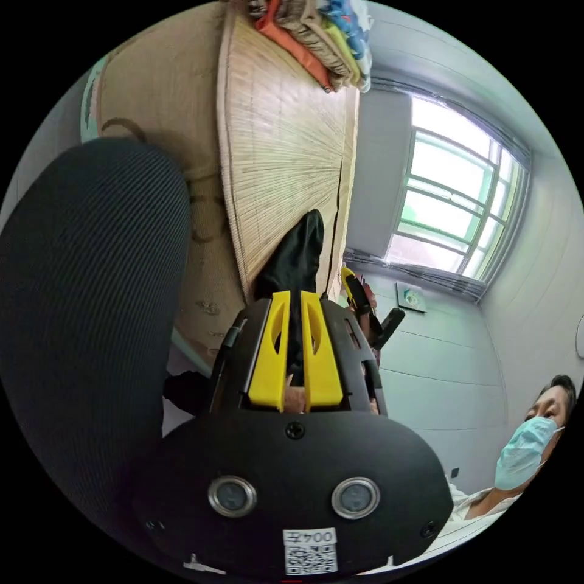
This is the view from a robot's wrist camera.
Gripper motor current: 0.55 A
Could you figure out which of the spot at (397, 157) and the spot at (241, 148) is farther away? -> the spot at (397, 157)
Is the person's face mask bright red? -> No, the face mask is light blue-green.
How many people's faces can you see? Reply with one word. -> One
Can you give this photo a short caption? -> Gripper over black cloth in a bright room
Which lies at a shorter distance from the camera: the spot at (348, 359) or the spot at (393, 233)? -> the spot at (348, 359)
How do the point at (301, 243) and the spot at (359, 258) compare, which is closer to the camera? -> the point at (301, 243)
What distance separates the point at (301, 243) from the spot at (348, 359)? -> approximately 0.35 m
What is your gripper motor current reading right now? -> 0.55 A
